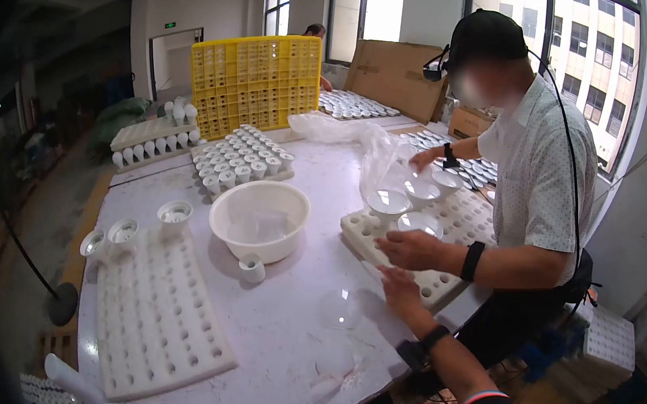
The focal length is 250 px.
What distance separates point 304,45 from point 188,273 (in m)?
1.38

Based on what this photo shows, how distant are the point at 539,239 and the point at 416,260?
0.23m

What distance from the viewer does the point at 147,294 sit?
1.670ft

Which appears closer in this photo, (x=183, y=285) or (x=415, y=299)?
(x=415, y=299)

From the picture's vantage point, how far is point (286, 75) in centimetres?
137.5

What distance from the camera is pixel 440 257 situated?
39.7 centimetres

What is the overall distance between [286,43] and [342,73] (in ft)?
6.68

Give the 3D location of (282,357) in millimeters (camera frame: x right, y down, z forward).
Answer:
(-95, 334, 459)

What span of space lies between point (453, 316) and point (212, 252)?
694mm

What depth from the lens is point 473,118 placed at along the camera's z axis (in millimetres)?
1343

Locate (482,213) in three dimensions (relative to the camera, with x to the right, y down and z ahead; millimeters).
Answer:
(566, 46, 767)

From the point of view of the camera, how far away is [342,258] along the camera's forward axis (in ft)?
2.31

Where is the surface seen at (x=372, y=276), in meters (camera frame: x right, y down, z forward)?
(0.129, 0.201, 0.645)

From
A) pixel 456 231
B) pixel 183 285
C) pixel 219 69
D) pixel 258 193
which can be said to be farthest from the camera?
pixel 219 69

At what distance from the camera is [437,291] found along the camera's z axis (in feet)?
1.72

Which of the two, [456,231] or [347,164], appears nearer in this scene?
[456,231]

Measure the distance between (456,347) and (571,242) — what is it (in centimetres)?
26.4

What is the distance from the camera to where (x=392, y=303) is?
0.47 meters

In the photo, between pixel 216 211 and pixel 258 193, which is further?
pixel 258 193

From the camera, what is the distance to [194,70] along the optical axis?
3.639ft

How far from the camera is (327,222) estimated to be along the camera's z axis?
2.705 ft

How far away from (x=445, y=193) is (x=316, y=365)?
2.331ft

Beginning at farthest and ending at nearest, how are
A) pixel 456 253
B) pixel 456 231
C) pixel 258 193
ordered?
pixel 258 193, pixel 456 231, pixel 456 253
